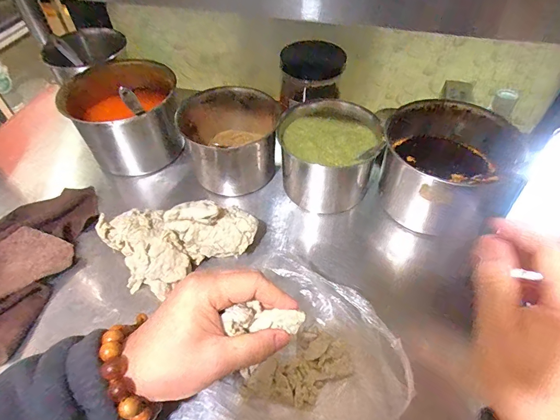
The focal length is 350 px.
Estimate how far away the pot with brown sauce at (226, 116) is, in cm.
50.1
